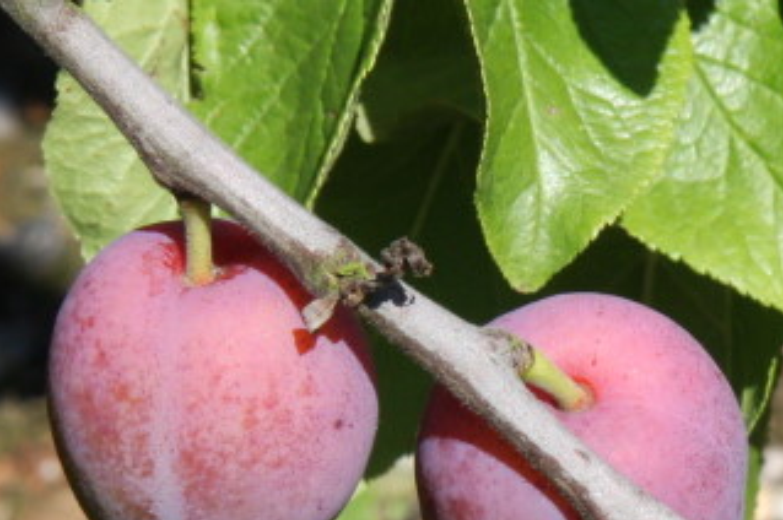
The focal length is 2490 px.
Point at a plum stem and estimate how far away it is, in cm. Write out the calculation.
Pixel: (197, 239)
Opposite edges: (192, 197), (202, 283)
Span in pixels = √((202 - 192)² + (283 - 197)²) = 87 px
Physical span ≈ 1.1 cm
Depth = focal length · physical span / span in pixels = 2490 · 1.1 / 87 = 31.5 cm
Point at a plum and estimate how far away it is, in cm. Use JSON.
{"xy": [629, 435], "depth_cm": 33.1}
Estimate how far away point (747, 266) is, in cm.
39.7
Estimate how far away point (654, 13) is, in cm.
38.5
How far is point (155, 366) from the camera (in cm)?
32.6
